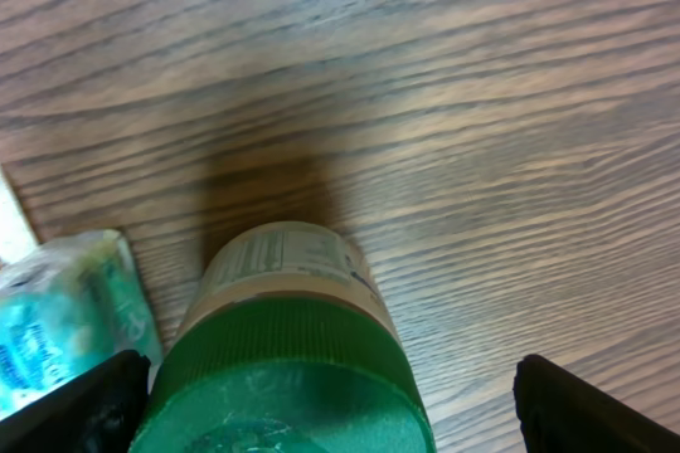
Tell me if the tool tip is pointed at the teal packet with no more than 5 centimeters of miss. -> no
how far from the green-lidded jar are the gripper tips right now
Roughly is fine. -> 2 centimeters
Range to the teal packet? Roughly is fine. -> 11 centimeters
